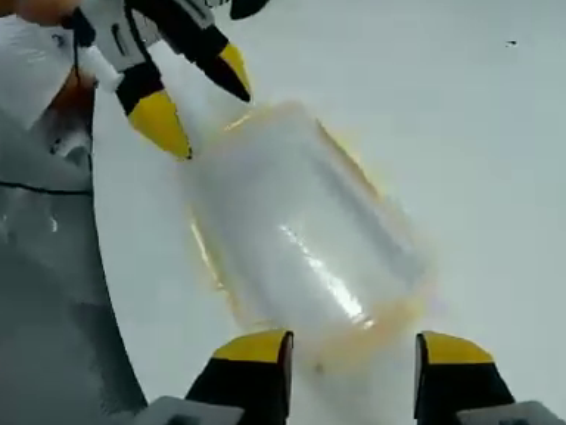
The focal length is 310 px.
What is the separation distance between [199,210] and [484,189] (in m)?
0.26

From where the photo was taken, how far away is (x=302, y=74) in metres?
0.35

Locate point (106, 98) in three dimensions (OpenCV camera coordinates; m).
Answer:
(-0.347, -0.199, 0.495)

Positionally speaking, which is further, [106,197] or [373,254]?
[106,197]

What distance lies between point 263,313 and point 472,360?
177 mm

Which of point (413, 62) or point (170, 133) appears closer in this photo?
point (170, 133)

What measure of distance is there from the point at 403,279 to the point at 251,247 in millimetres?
126

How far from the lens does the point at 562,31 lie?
279 millimetres

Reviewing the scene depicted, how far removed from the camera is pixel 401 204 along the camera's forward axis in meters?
0.24

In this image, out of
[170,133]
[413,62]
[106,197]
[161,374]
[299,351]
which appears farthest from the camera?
[106,197]

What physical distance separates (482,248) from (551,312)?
80 millimetres

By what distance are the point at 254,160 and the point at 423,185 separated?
16.4 cm

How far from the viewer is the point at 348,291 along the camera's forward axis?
223mm

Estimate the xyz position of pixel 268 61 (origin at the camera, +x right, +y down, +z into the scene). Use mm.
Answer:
(-26, -203, 387)

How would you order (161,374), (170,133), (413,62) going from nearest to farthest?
(170,133), (161,374), (413,62)

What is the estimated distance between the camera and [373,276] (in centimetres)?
22.2

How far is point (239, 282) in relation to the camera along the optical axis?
252 mm

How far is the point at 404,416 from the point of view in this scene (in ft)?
0.55

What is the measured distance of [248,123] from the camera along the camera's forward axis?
1.107 feet

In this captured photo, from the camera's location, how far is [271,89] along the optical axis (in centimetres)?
35.5

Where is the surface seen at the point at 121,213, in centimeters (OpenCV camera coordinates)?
(-19.3, 0.6, 33.3)

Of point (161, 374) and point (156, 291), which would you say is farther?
point (156, 291)

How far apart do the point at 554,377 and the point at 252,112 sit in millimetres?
389
